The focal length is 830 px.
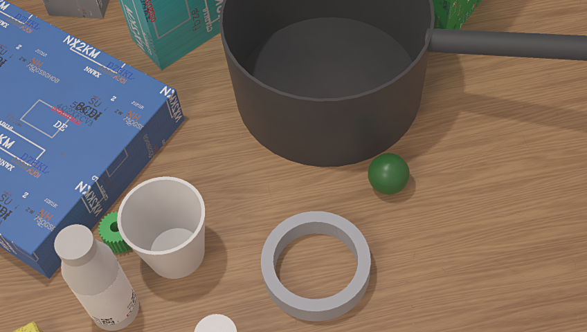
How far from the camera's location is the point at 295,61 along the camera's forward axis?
0.889 metres

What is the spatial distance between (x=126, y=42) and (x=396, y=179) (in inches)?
13.76

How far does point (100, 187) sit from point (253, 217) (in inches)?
5.74

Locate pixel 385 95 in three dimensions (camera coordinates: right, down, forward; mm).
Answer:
(82, -63, 740)

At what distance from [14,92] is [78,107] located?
7.1cm

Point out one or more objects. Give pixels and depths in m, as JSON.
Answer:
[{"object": "pot", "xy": [348, 66], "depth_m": 0.882}, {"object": "bottle", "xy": [96, 278], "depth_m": 0.661}, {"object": "cup", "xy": [165, 225], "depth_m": 0.785}]

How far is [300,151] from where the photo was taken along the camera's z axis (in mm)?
805

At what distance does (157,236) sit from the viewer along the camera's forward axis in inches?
30.98

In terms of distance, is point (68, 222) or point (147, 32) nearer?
point (68, 222)

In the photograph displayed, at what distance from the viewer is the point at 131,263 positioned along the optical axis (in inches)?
30.68

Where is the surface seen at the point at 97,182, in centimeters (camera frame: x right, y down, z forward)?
(-18.1, 1.5, 76.9)

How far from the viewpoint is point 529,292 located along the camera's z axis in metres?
0.744

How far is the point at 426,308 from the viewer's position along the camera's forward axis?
74.1 centimetres

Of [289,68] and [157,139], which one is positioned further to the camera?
[289,68]

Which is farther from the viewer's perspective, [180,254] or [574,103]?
[574,103]

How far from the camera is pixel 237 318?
745 millimetres

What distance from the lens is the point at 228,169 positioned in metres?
0.827

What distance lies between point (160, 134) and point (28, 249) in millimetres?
175
